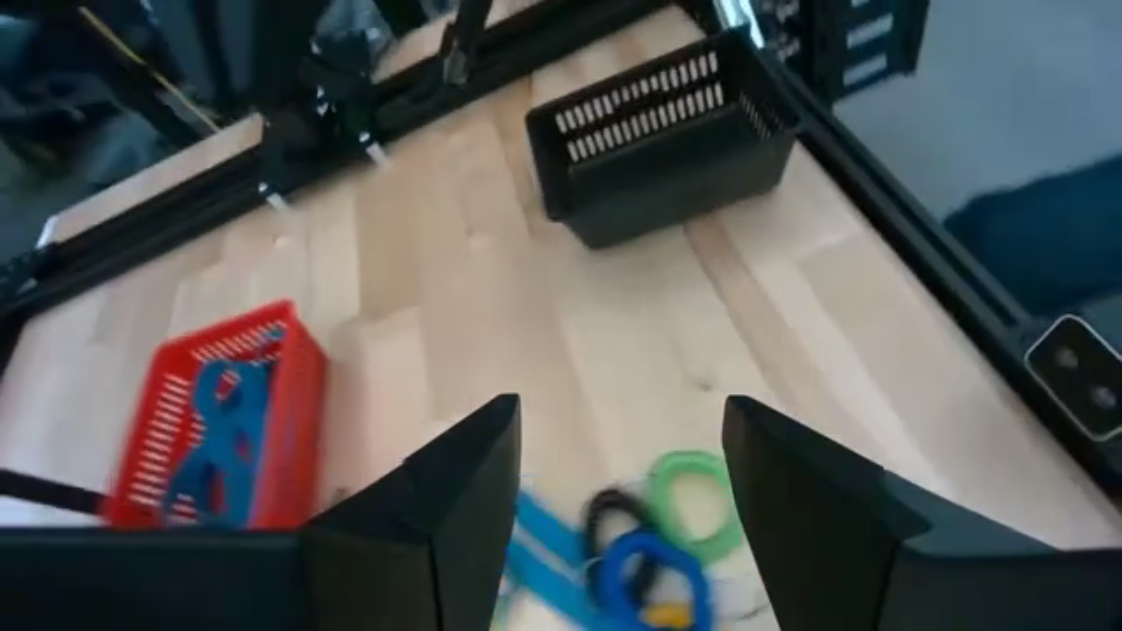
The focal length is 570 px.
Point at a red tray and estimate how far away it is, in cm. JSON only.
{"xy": [220, 421], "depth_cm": 37.1}
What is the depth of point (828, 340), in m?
0.291
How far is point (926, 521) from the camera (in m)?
0.062
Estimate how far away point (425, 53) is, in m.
0.559
